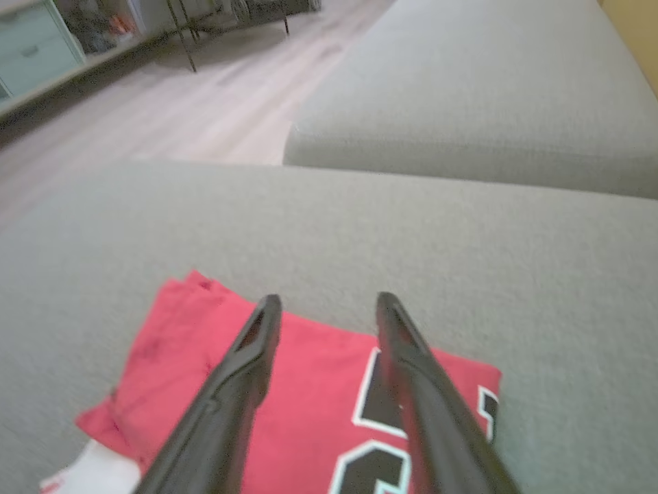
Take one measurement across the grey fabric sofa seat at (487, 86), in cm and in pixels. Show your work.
Physical span ≈ 49.2 cm
Edges: (332, 72), (656, 102)
Span in the image = √((656 − 332)² + (102 − 72)²) = 325 px
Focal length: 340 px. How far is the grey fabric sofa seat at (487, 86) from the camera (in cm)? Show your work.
Depth = focal length × physical span ÷ span in the image = 340 × 49.2 ÷ 325 = 51.5 cm
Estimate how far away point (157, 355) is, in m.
0.194
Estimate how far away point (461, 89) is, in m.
0.490
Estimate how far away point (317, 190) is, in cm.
34.7
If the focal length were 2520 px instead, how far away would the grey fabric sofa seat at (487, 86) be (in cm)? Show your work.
Depth = focal length × physical span ÷ span in the image = 2520 × 49.2 ÷ 325 = 381.5 cm
